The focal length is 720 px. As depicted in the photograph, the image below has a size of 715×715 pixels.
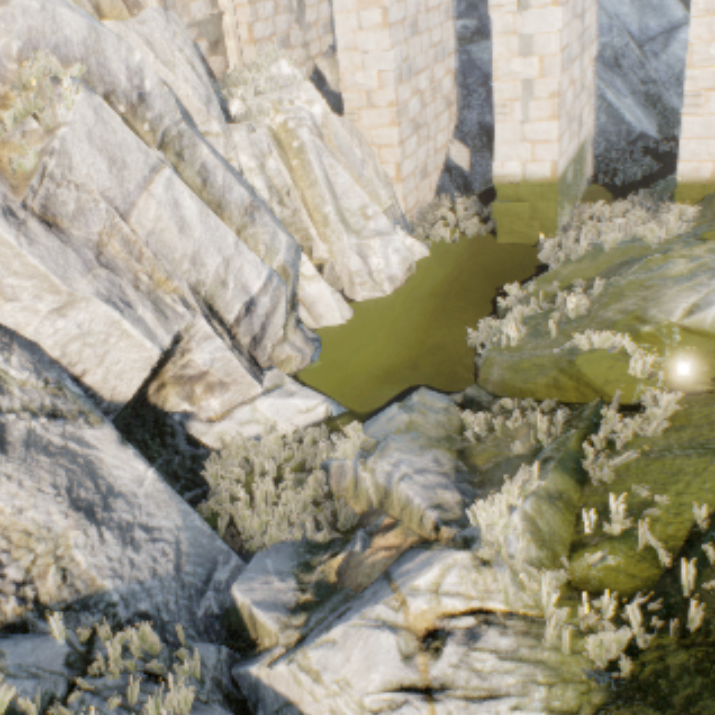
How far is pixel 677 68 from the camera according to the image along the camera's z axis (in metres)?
20.6

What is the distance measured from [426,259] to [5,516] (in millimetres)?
9856

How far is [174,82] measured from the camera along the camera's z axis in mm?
11098

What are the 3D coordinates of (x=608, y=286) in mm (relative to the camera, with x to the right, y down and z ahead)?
(3446, -1049, 10691)

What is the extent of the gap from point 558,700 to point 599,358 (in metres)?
4.10

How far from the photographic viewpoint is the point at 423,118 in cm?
1544

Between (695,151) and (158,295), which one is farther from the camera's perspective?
(695,151)

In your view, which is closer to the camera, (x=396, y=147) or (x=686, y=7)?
(x=396, y=147)

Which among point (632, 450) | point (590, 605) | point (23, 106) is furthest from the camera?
point (23, 106)

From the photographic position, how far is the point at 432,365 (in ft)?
36.9

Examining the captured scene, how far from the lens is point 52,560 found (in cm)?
650

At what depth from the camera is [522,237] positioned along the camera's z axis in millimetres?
14378

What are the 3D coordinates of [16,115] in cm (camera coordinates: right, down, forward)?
(-408, -289, 793)

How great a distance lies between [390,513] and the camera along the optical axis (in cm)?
788

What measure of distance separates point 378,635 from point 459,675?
0.68 meters

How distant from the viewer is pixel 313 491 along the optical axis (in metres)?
8.98

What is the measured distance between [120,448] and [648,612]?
5267mm

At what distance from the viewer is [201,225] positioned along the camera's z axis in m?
9.60

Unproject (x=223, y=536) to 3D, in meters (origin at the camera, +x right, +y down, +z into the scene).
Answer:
(-1.64, 2.09, 8.57)

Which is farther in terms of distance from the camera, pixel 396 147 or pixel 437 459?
pixel 396 147

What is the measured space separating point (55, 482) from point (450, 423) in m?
4.77

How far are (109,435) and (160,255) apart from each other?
2.57 meters

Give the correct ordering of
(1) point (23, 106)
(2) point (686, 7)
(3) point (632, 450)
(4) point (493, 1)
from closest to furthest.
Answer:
1. (3) point (632, 450)
2. (1) point (23, 106)
3. (4) point (493, 1)
4. (2) point (686, 7)
